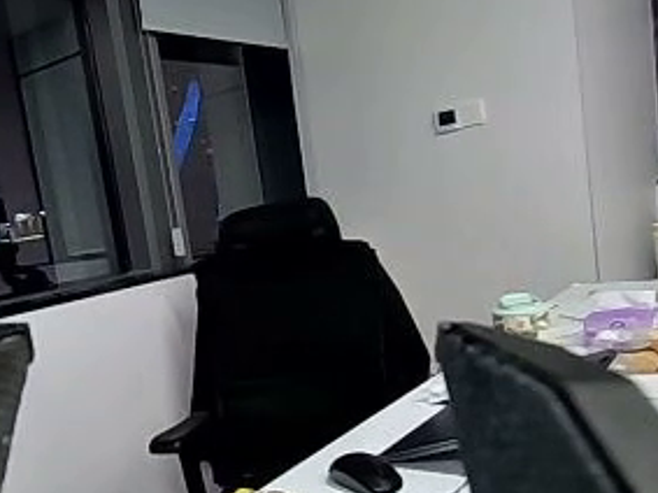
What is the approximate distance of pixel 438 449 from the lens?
94.6cm

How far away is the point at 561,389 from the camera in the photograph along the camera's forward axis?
74 mm

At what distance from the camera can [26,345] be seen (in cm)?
9.6

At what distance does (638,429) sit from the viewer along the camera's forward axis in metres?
0.069

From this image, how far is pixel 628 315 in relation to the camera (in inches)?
54.12

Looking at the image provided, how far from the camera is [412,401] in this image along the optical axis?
122.7cm

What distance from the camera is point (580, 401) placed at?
0.072m
